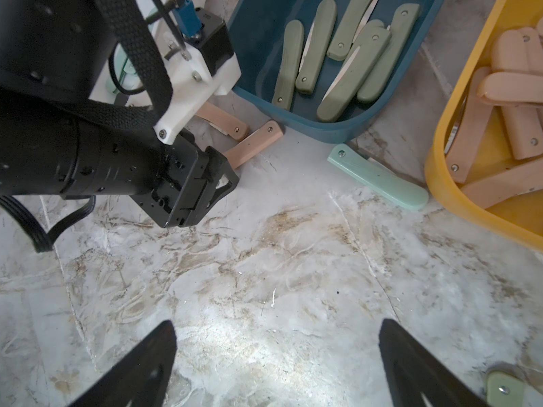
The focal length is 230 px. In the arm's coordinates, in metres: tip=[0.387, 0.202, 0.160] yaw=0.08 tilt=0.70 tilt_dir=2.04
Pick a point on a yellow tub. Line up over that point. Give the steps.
Yellow tub: at (438, 171)
Spot straight below the gripper: (323, 282)
Offset right in the image ≈ 0.087 m
Offset up in the image ≈ 0.079 m
Image right, in the arm's axes = (cos(yaw), sin(yaw)) = (cos(0.08), sin(0.08)) = (0.997, 0.080)
Image up, in the arm's axes = (-sin(yaw), cos(yaw)) = (-0.080, 0.997)
Move = offset right × image right + offset up × image up = 0.087 × (0.997, 0.080) + 0.079 × (-0.080, 0.997) = (0.080, 0.086) m
New position = tip + move = (0.387, 0.202) + (0.080, 0.086) = (0.467, 0.288) m
Length of the move = √(0.080² + 0.086²) = 0.117 m
Lined up before the move (within 0.02 m)? 0.117 ≥ 0.02, so no
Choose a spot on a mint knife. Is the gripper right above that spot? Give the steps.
Mint knife: at (377, 178)
Spot straight below the gripper: (323, 282)
Offset right in the image ≈ 0.055 m
Offset up in the image ≈ 0.092 m
Image right, in the arm's axes = (cos(yaw), sin(yaw)) = (cos(0.08), sin(0.08)) = (0.997, 0.080)
Image up, in the arm's axes = (-sin(yaw), cos(yaw)) = (-0.080, 0.997)
Move = offset right × image right + offset up × image up = 0.055 × (0.997, 0.080) + 0.092 × (-0.080, 0.997) = (0.047, 0.096) m
New position = tip + move = (0.387, 0.202) + (0.047, 0.096) = (0.434, 0.298) m
Length of the move = √(0.047² + 0.096²) = 0.107 m
Lined up (within 0.02 m)? 0.107 ≥ 0.02, so no
